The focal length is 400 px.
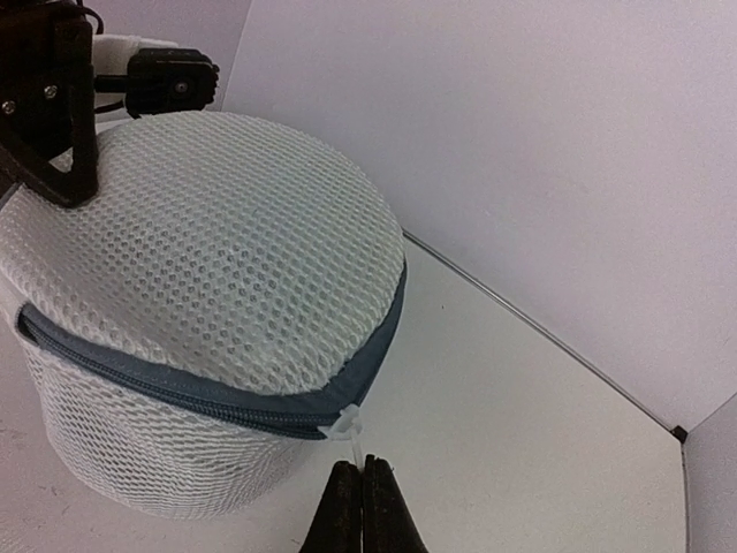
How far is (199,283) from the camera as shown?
0.121m

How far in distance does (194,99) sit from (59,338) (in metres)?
0.165

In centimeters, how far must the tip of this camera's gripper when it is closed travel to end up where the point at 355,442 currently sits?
21.5

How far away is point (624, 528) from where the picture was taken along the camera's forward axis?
12.02 inches

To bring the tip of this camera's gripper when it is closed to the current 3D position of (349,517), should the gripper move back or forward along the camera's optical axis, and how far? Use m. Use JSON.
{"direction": "back", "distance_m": 0.026}

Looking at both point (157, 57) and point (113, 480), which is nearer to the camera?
point (113, 480)

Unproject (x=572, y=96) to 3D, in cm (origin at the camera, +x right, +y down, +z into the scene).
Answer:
(29.8, -25.4, 46.1)

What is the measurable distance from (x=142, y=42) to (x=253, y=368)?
0.635 feet

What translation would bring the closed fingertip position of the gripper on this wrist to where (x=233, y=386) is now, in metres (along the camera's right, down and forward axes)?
(-0.039, -0.019, 0.017)

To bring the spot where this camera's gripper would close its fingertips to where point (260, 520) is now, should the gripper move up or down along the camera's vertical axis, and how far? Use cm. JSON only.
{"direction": "down", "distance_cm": 11.5}

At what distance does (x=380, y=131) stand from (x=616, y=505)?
64.0 centimetres

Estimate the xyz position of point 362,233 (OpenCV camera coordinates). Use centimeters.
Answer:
(0.1, -1.7, 15.6)

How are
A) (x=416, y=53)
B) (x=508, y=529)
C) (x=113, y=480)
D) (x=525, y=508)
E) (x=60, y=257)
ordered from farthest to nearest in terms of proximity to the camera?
(x=416, y=53), (x=525, y=508), (x=508, y=529), (x=113, y=480), (x=60, y=257)

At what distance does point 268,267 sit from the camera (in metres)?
0.133

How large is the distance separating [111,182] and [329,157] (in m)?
0.098

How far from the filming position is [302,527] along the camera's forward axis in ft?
0.775

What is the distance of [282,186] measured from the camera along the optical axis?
0.507 ft

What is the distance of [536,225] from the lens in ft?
1.820

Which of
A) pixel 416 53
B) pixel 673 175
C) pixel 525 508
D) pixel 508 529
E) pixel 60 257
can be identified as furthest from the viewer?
pixel 416 53

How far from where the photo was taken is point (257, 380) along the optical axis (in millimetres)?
114

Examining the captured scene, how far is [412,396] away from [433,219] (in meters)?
0.353

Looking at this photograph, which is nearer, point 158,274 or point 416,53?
point 158,274

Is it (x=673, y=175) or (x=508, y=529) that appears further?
(x=673, y=175)

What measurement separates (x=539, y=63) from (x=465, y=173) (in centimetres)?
20.6

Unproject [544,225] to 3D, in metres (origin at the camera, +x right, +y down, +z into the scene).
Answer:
(0.276, -0.078, 0.549)

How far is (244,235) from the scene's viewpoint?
0.135 meters

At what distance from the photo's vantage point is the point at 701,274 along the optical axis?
433mm
